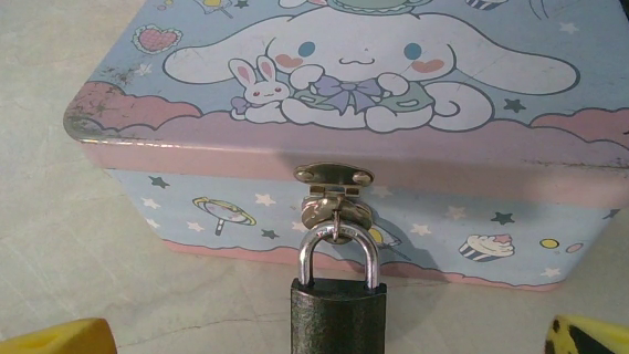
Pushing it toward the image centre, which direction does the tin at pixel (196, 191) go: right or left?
right
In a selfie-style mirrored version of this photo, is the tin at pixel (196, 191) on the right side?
yes
